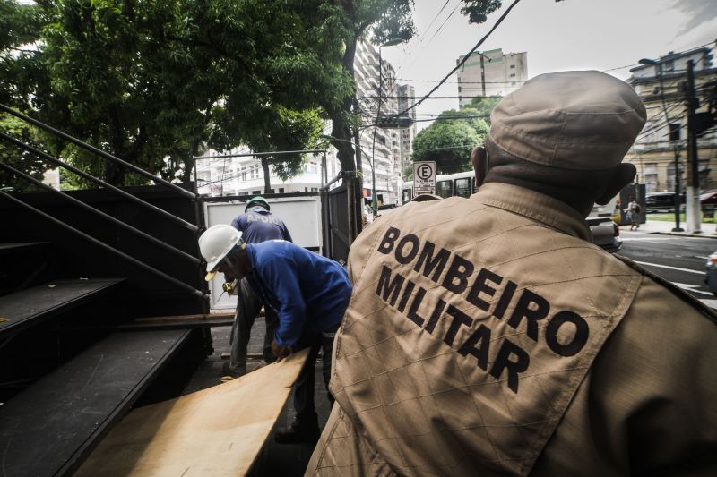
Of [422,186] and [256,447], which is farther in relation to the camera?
[422,186]

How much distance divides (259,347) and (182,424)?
8.91ft

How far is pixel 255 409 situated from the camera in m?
2.18

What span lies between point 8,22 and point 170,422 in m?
13.9

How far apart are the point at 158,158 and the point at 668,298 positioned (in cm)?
1819

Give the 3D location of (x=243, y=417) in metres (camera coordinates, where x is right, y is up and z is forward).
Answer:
(-0.67, -1.04, 2.15)

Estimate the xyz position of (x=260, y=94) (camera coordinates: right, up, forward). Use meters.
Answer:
(-2.42, 3.56, 9.16)

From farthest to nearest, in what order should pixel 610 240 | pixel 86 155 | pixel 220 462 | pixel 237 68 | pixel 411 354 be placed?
pixel 86 155 → pixel 610 240 → pixel 237 68 → pixel 220 462 → pixel 411 354

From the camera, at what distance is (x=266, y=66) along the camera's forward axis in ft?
28.8

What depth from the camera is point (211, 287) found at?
18.3 feet

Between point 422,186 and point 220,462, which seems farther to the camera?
point 422,186

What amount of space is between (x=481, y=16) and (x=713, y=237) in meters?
12.6

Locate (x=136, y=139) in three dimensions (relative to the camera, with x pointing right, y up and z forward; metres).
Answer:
(-7.85, 3.52, 13.12)

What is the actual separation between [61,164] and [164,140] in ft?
33.0

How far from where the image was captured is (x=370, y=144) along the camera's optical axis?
68.5 meters

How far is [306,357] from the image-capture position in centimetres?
276

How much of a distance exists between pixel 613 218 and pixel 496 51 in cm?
7227

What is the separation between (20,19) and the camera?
1066 cm

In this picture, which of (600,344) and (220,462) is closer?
(600,344)

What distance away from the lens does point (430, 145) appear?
138 feet

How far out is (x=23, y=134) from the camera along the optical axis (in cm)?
1589

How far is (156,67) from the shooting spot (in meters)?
9.43

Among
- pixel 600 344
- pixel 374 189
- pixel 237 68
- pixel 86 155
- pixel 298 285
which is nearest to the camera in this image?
pixel 600 344
